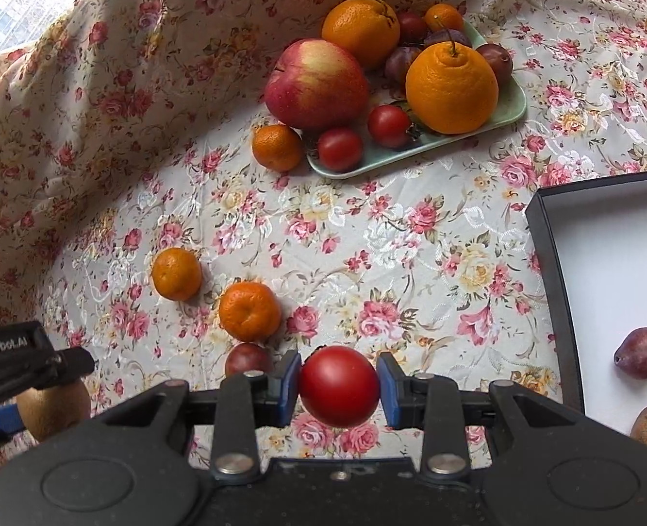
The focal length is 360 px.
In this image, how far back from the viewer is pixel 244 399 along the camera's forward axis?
0.261 ft

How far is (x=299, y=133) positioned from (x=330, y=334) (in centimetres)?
16.2

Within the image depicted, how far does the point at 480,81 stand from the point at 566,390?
21.0 centimetres

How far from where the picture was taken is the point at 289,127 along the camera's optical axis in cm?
26.7

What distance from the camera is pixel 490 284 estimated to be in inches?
8.82

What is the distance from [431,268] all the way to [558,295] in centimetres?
8.9

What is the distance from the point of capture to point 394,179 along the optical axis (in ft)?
0.869

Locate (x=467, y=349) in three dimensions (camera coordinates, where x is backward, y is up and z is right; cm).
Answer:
(-21.8, -5.6, 9.3)

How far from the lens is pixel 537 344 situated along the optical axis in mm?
204

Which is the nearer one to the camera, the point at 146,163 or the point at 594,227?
the point at 594,227

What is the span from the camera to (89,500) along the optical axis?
0.039 m

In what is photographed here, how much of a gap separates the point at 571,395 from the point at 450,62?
0.736ft

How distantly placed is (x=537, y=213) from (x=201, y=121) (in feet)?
1.052

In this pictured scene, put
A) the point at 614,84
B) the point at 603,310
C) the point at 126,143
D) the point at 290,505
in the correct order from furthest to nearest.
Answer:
the point at 126,143
the point at 614,84
the point at 603,310
the point at 290,505

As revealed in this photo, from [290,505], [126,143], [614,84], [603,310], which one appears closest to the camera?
[290,505]

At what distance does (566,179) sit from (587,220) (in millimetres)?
36

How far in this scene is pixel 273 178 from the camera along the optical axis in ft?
0.981

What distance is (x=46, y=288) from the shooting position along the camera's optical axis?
373mm

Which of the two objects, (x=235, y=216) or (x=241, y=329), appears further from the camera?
(x=235, y=216)

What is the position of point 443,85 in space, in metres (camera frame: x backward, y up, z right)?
(-0.209, 0.118, 0.078)

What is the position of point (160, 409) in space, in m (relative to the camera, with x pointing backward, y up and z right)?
(-0.072, -0.033, -0.038)

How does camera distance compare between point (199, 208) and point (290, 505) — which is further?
point (199, 208)

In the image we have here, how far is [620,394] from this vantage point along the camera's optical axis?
173 mm
